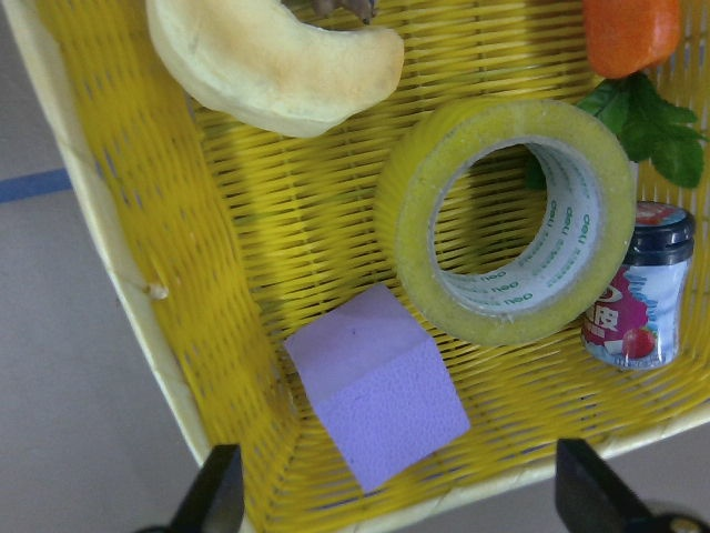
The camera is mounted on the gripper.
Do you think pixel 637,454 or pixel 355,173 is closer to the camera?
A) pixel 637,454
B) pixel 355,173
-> B) pixel 355,173
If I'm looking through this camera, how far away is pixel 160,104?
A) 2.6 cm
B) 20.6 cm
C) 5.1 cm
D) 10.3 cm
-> B) 20.6 cm
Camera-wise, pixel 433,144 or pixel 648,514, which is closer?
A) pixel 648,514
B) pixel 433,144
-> A) pixel 648,514
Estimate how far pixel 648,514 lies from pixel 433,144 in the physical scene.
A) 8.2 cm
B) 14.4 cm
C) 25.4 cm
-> B) 14.4 cm
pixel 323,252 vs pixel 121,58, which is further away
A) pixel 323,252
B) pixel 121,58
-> A) pixel 323,252
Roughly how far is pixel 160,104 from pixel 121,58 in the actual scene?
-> 2.3 cm
